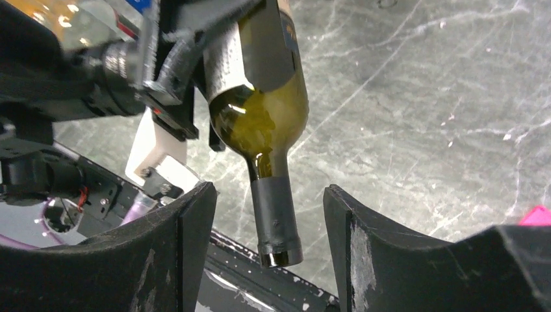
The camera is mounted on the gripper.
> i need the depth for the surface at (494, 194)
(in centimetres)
approx. 39.6 centimetres
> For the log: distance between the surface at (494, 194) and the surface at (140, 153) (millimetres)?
approx. 452 millimetres
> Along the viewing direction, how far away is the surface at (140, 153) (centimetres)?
approx. 18.9 centimetres
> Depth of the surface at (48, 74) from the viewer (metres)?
approx. 0.186 metres
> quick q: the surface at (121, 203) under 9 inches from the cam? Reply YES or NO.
NO
